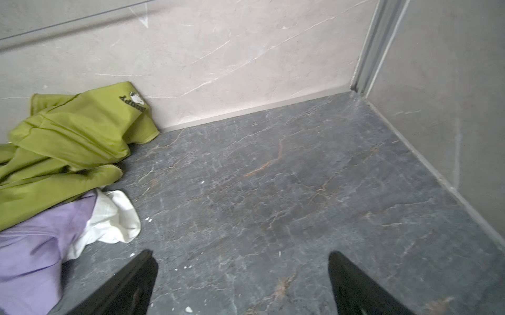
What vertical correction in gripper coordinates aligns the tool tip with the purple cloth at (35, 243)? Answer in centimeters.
down: 12.8 centimeters
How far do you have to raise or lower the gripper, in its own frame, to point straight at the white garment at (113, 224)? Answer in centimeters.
down: 12.6 centimeters
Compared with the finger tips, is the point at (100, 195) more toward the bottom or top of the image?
top
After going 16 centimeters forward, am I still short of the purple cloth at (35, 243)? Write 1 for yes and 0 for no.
0
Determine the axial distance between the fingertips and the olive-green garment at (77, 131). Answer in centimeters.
24.5 centimeters
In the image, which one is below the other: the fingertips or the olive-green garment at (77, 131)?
the fingertips
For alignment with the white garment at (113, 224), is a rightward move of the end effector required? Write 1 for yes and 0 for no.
0
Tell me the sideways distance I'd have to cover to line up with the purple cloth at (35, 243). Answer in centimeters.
left: 29.1 centimeters
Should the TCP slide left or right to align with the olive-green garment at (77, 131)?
left
